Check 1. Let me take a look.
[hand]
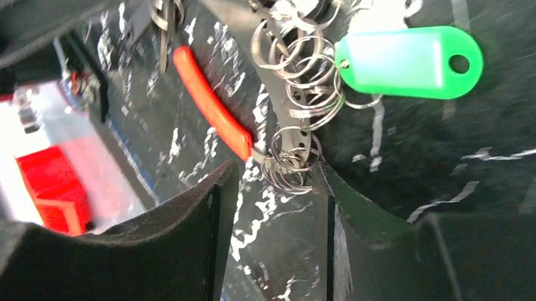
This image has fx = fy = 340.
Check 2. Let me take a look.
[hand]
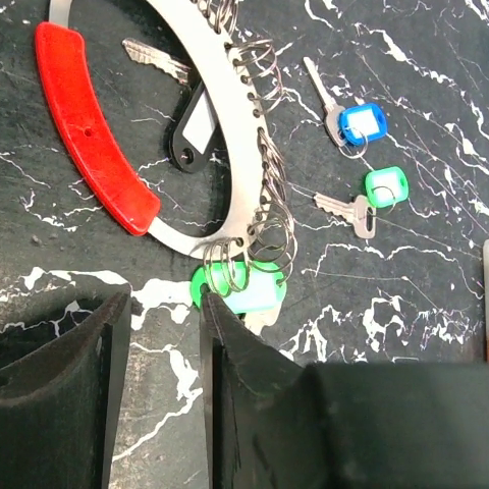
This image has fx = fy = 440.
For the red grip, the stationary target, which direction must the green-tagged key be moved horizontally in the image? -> Left.
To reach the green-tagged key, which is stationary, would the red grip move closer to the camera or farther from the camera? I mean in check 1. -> Closer.
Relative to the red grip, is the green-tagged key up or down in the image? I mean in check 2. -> Down.
